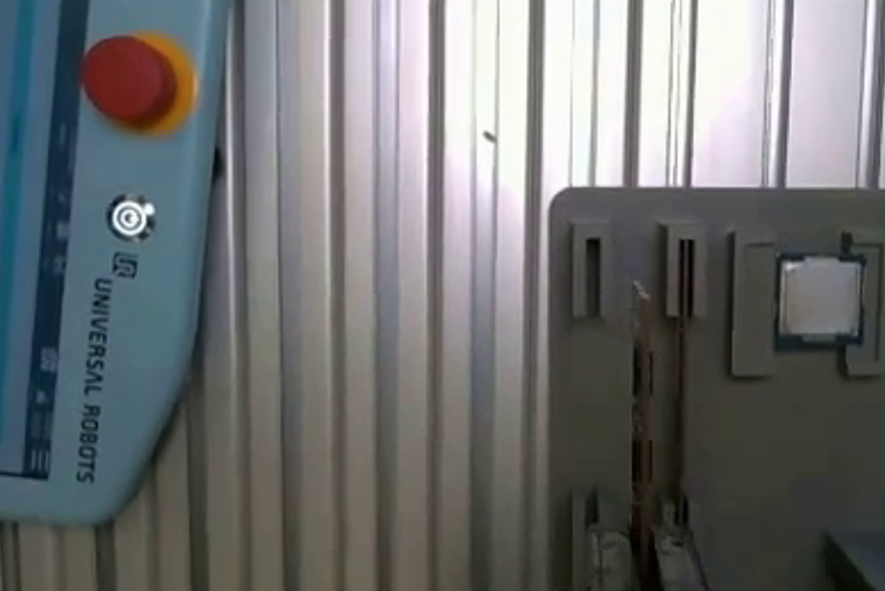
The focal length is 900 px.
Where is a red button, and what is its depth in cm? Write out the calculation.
Location: (128, 78)
Opposite edges: (100, 108), (158, 50)
Span in the image = √((158 - 100)² + (108 - 50)²) = 82 px
True span ≈ 2.8 cm
Distance from the camera = focal length · true span / span in the image = 900 · 2.8 / 82 = 30.7 cm
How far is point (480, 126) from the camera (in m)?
0.36
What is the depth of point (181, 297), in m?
0.34
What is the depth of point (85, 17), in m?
0.33
